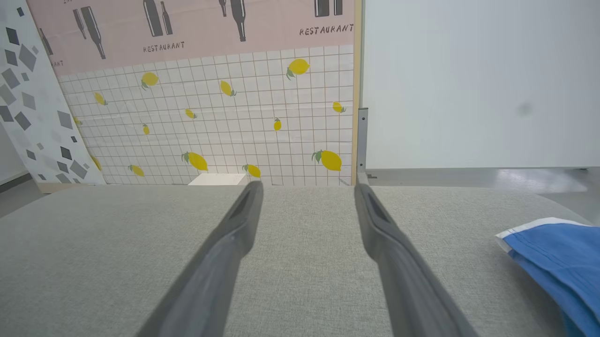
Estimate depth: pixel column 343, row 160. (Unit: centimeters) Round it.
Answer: 91 cm
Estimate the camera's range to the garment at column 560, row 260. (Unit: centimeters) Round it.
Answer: 19 cm
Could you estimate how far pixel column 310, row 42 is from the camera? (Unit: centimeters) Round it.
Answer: 76 cm
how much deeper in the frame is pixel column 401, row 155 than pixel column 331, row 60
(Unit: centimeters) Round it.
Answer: 27 cm
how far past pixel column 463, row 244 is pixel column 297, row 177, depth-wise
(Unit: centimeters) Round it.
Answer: 71 cm
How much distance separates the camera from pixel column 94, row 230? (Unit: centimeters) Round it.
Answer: 35 cm
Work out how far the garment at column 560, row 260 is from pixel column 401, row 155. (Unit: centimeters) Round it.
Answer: 89 cm
